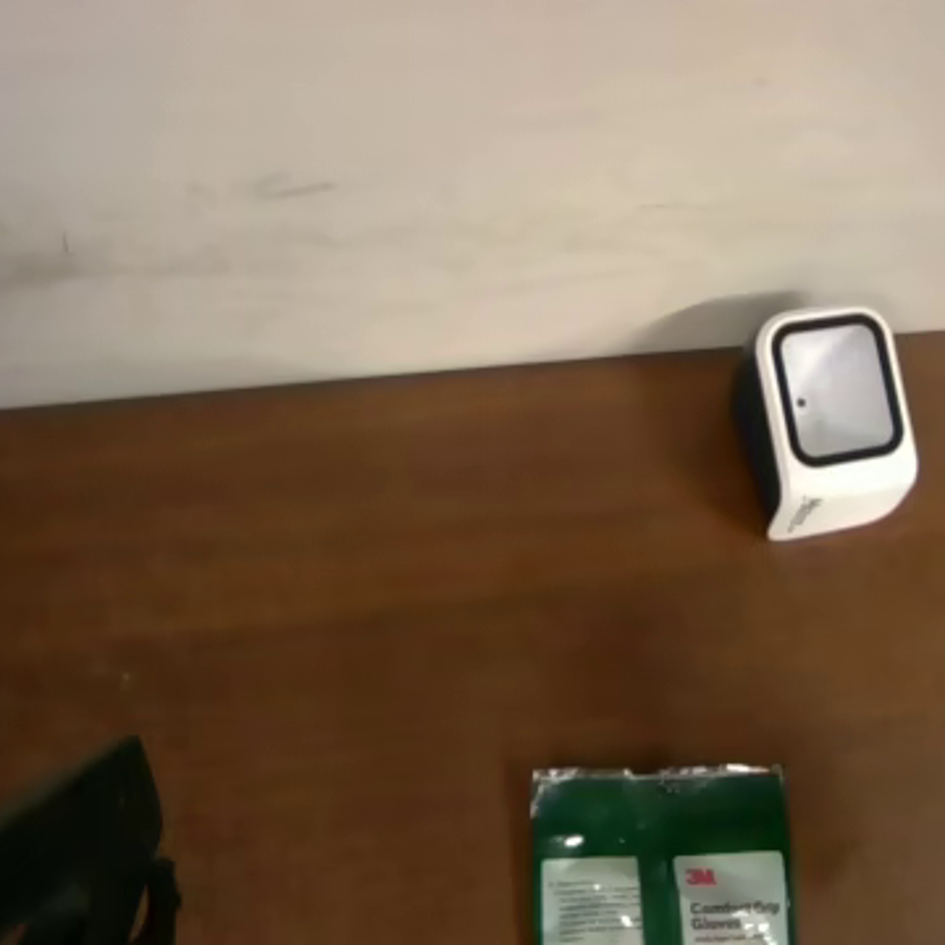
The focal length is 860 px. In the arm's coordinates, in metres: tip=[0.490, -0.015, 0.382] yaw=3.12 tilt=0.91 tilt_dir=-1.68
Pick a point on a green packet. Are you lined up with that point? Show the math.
Green packet: pixel (660, 843)
Going straight down, the gripper lands at: (491, 860)
Gap right in the image ~ 0.089 m
Gap up in the image ~ 0.010 m
Image right, in the arm's axes = (cos(yaw), sin(yaw)) = (cos(3.12), sin(3.12)) = (-1.000, 0.022)
Image up, in the arm's axes = (-sin(yaw), cos(yaw)) = (-0.022, -1.000)
Move = gap right * image right + gap up * image up = 0.089 * (-1.000, 0.022) + 0.010 * (-0.022, -1.000) = (-0.089, -0.008) m
Goal = tip + move = (0.490, -0.015) + (-0.089, -0.008) = (0.401, -0.023) m
Length of the move = sqrt((-0.089)**2 + (-0.008)**2) = 0.089 m
Lined up (within 0.02 m)? 0.089 >= 0.02, so no
